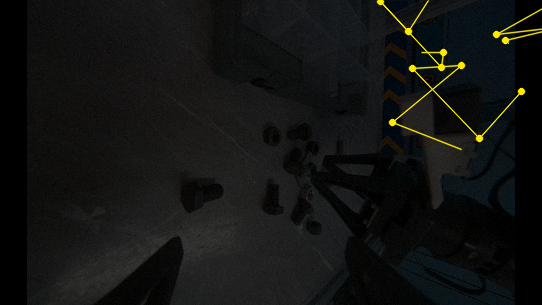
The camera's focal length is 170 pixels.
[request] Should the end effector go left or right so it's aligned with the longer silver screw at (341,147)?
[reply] Right.
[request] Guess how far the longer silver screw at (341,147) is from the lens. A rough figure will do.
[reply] 350 mm.
